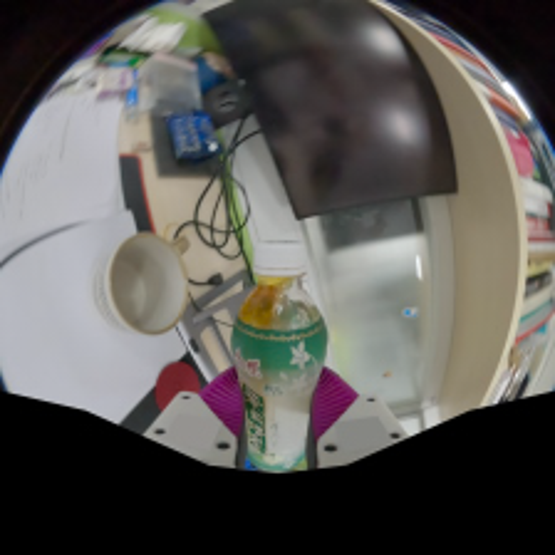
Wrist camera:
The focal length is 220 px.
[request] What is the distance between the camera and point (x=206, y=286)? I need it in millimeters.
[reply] Roughly 352 mm
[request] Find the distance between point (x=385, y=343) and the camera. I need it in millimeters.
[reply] Roughly 480 mm
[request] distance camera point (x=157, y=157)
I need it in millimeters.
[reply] Roughly 260 mm
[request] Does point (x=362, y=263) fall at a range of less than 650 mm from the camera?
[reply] Yes
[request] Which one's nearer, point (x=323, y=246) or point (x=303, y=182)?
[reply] Point (x=303, y=182)
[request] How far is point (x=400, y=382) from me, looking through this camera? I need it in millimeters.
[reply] Roughly 499 mm
